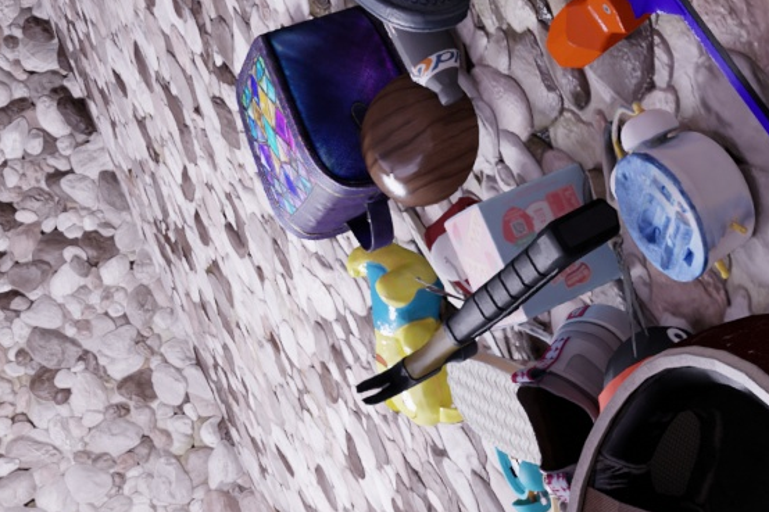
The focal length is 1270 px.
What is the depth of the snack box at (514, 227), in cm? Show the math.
Opposite edges: (431, 262), (596, 198)
True size across the line of sight ≈ 13.5 cm
Size in the image = sqrt((596 - 431)^2 + (262 - 198)^2) = 177 px
Distance = focal length * true size / size in the image = 1270 * 13.5 / 177 = 96.9 cm
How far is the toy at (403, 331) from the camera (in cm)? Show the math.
Opposite edges: (386, 245), (437, 425)
True size across the line of sight ≈ 19.7 cm
Size in the image = sqrt((437 - 386)^2 + (425 - 245)^2) = 187 px
Distance = focal length * true size / size in the image = 1270 * 19.7 / 187 = 133.8 cm
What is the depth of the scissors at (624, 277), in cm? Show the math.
Opposite edges: (620, 108), (633, 354)
True size across the line of sight ≈ 17.3 cm
Size in the image = sqrt((633 - 620)^2 + (354 - 108)^2) = 246 px
Distance = focal length * true size / size in the image = 1270 * 17.3 / 246 = 89.3 cm
